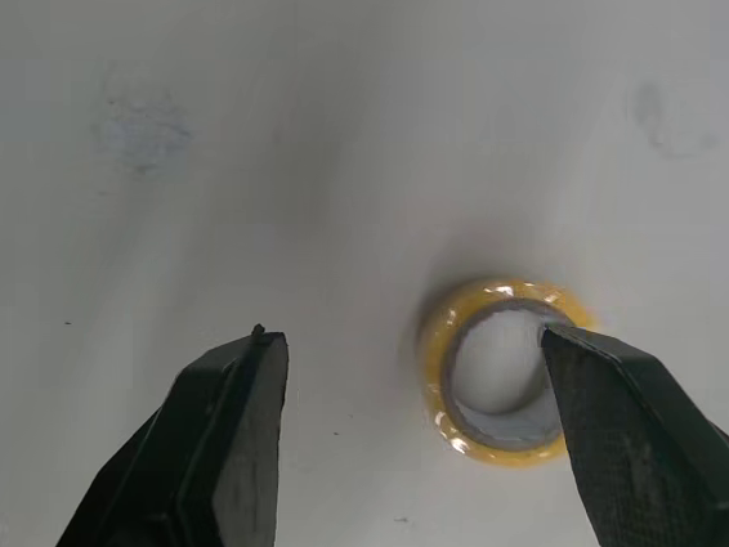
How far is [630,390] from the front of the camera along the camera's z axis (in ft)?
0.22

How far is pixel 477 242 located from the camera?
120 millimetres

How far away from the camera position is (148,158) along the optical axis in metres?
0.12

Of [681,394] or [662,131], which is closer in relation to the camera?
[681,394]

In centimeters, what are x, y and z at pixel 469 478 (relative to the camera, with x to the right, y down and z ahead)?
(2.5, 5.0, 12.0)

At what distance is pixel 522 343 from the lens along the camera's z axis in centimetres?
12.1

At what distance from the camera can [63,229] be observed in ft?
0.39

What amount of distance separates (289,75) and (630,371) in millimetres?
93

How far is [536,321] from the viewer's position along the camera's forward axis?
0.12 meters

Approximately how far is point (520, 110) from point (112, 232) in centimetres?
10.0

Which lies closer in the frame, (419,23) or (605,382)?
(605,382)

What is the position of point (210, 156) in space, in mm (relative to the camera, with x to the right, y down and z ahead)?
(-36, -27, 119)

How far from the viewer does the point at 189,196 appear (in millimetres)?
119

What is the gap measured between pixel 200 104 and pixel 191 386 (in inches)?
2.88

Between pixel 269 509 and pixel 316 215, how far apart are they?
0.06m

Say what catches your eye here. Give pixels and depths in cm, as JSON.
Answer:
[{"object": "tape roll", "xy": [504, 370], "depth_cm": 12.1}]

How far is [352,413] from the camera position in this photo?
0.12 m
